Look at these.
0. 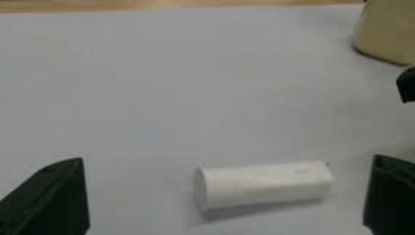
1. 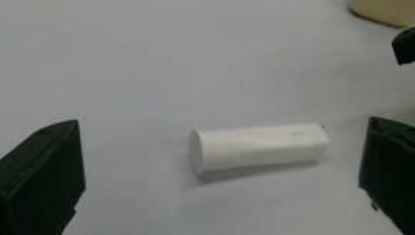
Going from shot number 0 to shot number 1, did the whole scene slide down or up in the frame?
up
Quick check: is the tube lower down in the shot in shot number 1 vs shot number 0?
no
